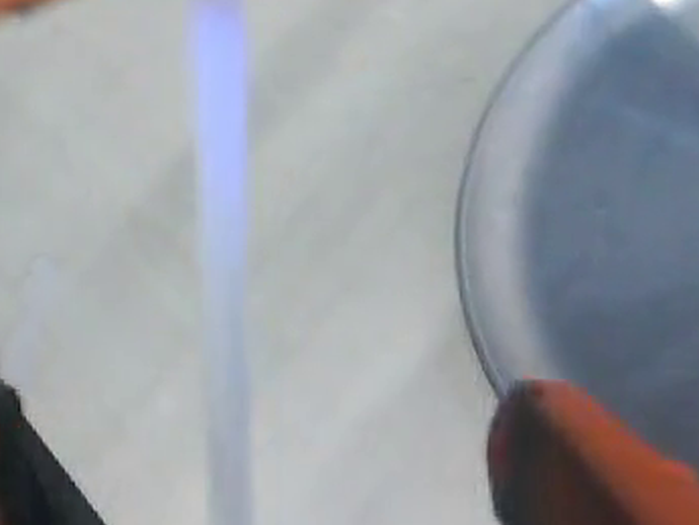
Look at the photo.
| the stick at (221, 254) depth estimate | 42.7 cm. |
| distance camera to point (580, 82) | 38.1 cm. |
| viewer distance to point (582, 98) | 38.0 cm. |
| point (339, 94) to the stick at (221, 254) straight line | 8.8 cm. |
